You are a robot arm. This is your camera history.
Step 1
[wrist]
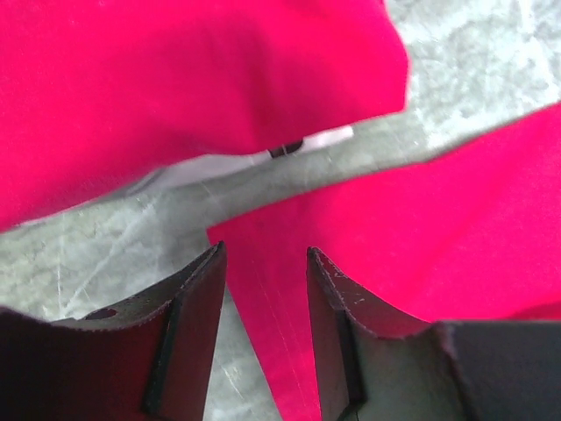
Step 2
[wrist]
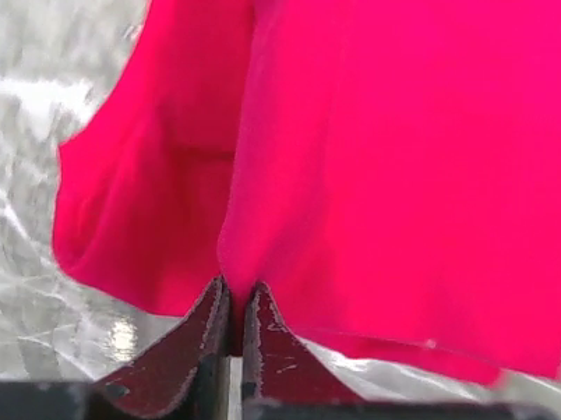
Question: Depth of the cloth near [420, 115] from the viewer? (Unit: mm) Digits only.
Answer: 255

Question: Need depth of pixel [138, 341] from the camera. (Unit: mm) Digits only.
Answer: 232

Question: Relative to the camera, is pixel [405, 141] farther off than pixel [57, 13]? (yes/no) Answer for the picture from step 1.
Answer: yes

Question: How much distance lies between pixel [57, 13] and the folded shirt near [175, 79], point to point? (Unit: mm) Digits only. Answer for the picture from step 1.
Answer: 32

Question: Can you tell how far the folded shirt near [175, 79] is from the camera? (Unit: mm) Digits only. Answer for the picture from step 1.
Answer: 97

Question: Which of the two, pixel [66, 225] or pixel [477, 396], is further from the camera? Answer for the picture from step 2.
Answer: pixel [477, 396]

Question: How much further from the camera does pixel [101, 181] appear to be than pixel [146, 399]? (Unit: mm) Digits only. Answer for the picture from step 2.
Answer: 155

